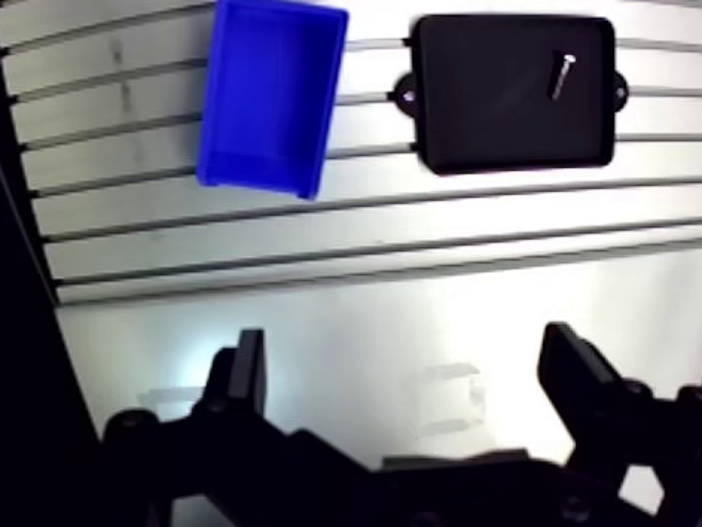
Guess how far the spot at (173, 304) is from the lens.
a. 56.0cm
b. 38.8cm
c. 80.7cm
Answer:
a
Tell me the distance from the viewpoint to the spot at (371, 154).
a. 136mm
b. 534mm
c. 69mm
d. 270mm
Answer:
b
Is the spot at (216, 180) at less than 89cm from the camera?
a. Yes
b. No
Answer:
a
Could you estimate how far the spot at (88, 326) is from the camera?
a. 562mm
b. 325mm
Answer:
a
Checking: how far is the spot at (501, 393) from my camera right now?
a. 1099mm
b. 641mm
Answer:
b
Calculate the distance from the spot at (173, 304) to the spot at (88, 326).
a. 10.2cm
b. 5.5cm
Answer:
a
